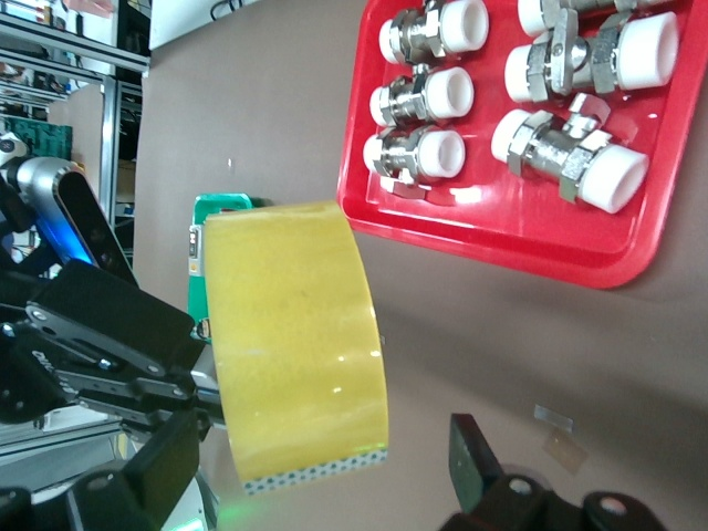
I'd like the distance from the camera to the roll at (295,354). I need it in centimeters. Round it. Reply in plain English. Seen from the camera, the roll at (295,354) lies at a depth of 17 cm.
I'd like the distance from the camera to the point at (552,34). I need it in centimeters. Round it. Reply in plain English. Seen from the camera, the point at (552,34) lies at a depth of 30 cm.
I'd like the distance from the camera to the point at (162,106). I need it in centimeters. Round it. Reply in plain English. Seen from the camera, the point at (162,106) lies at a depth of 114 cm.
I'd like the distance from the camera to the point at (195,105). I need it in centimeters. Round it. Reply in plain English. Seen from the camera, the point at (195,105) lies at a depth of 95 cm.
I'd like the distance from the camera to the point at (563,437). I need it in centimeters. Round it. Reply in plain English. Seen from the camera, the point at (563,437) lies at a depth of 33 cm.
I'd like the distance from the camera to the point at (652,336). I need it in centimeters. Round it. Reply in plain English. Seen from the camera, the point at (652,336) lies at a depth of 29 cm.
